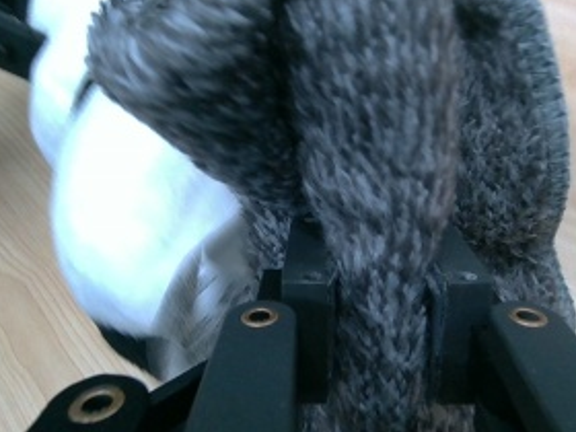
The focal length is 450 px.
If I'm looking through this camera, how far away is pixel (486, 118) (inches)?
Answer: About 3.8 inches
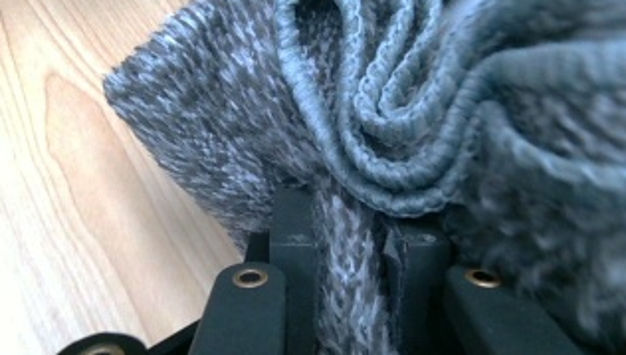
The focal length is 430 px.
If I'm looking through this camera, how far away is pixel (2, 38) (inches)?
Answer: About 6.5 inches
